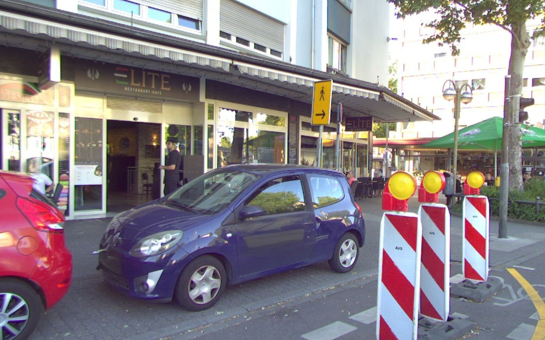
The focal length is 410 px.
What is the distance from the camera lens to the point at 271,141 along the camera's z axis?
14.4 metres

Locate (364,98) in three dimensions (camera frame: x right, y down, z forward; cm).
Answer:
(330, -244, 1454)

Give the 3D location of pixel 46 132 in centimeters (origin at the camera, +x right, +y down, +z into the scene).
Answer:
(-463, -74, 862)

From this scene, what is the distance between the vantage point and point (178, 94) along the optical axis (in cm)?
1040

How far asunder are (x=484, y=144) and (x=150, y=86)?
1437 centimetres

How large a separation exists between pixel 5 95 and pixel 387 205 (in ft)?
26.4

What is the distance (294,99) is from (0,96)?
27.5 feet

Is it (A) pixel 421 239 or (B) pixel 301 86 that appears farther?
(B) pixel 301 86

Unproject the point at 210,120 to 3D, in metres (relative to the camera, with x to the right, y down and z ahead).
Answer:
(-1.64, -1.28, 11.03)

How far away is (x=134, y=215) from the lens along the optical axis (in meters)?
4.67

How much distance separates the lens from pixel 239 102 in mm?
11799

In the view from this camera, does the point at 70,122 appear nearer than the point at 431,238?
No

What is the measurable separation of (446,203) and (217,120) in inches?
325

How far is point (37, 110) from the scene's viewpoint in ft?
27.8

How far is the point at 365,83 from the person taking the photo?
11.5m

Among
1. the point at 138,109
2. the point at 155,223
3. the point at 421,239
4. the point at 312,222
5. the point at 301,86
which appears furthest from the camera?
the point at 301,86

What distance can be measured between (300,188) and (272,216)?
806 mm

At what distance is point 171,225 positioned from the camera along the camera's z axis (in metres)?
4.28

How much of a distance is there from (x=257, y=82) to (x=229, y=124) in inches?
54.9

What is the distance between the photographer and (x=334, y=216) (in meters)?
5.54

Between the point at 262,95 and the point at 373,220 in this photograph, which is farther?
the point at 262,95

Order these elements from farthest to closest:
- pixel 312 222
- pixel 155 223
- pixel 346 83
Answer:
pixel 346 83 > pixel 312 222 > pixel 155 223

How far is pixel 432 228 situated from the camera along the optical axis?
938cm
